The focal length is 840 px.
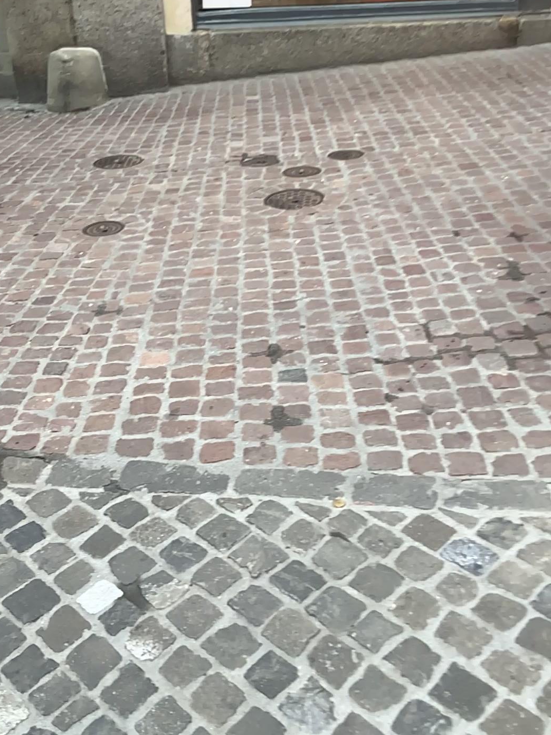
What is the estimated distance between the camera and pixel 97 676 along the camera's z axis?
5.44 ft

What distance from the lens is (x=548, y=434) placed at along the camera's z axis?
224 cm

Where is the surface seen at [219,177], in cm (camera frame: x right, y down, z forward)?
(-30, -102, 455)

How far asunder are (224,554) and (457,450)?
693 mm

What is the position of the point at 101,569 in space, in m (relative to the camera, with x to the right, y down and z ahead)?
(-0.40, 0.47, 1.90)

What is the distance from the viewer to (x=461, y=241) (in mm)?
3496

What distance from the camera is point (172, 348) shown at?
2825mm

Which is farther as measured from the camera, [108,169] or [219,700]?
[108,169]

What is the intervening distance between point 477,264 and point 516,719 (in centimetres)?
205

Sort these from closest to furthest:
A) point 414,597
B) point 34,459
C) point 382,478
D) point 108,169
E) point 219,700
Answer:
point 219,700 → point 414,597 → point 382,478 → point 34,459 → point 108,169

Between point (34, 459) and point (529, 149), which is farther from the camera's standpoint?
point (529, 149)

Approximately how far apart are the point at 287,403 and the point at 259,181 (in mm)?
2242

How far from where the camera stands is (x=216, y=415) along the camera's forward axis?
7.98 feet

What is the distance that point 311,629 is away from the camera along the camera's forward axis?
1724 millimetres

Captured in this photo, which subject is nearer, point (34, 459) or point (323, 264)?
point (34, 459)

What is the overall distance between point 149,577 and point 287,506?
1.26 feet

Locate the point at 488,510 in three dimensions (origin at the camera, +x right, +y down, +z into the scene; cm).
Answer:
(50, 34, 200)

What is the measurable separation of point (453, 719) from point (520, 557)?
45 cm

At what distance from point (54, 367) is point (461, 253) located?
167 centimetres

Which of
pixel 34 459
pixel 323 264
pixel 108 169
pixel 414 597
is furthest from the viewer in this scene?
pixel 108 169

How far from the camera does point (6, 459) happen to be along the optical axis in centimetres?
230

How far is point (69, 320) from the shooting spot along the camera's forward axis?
3069 mm

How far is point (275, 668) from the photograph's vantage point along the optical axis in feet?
5.41
